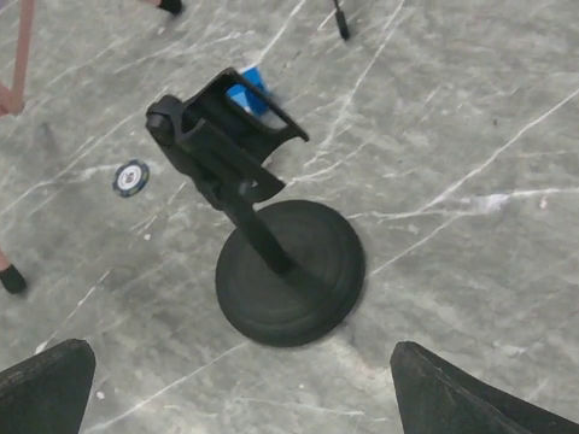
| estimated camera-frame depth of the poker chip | 50.4 centimeters. |
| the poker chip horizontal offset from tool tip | 11.6 centimeters to the left. |
